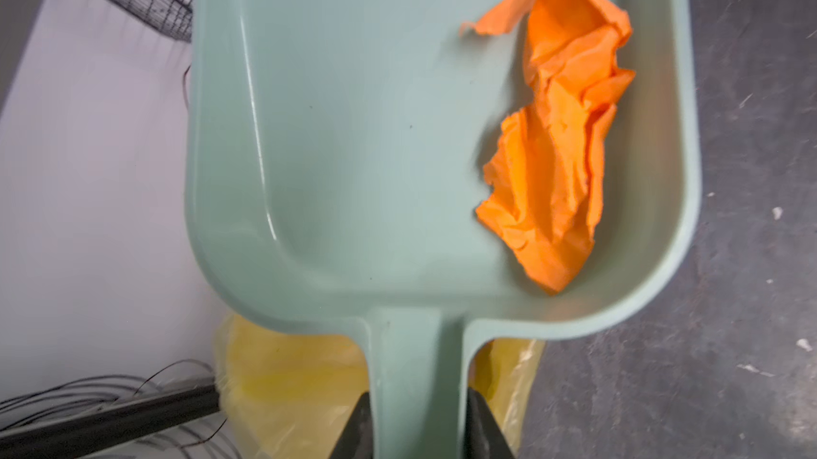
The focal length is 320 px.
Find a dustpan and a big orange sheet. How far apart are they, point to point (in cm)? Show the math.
Dustpan: pixel (350, 107), depth ≈ 12.3 cm
Big orange sheet: pixel (545, 169), depth ≈ 10.7 cm
Difference across the image ≈ 7.3 cm
Depth difference = 12.3 - 10.7 = 1.6 cm
Total distance = √(difference across the image² + depth difference²) = √(7.3² + 1.6²) = 7.5 cm
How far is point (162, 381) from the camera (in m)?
0.467
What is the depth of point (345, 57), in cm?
12.3
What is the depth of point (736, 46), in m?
0.358
